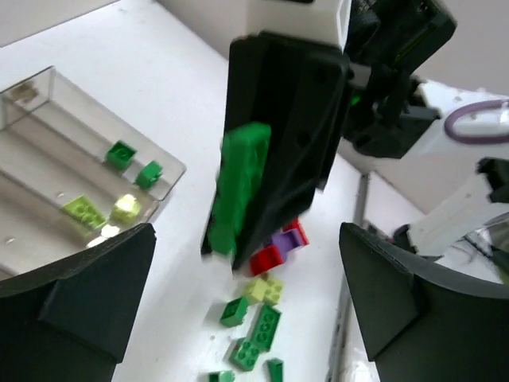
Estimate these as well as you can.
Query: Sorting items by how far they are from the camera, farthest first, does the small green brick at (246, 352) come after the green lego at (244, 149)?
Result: no
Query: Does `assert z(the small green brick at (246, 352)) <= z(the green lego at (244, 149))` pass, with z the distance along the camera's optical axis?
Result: no
